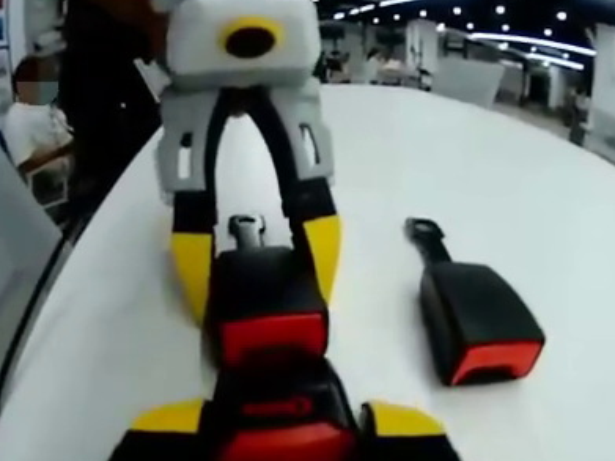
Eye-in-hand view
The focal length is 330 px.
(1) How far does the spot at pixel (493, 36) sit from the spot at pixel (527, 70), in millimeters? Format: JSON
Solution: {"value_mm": 826}
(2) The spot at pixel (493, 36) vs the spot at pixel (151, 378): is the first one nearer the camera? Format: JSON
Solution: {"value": false}
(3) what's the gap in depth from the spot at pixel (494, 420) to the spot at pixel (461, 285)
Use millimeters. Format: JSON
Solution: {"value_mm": 41}
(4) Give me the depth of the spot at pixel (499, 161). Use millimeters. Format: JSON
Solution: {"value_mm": 467}
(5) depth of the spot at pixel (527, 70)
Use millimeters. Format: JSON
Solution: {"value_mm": 4153}
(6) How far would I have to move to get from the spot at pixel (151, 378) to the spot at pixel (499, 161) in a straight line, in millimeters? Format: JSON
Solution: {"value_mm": 542}
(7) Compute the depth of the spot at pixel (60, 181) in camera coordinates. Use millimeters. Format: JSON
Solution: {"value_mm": 1266}
